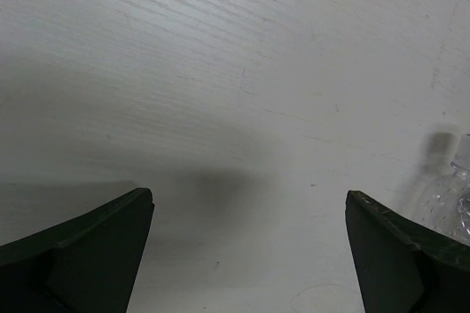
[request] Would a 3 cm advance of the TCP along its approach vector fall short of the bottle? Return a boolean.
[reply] True
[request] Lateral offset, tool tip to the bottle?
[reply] Right 14.4 cm.
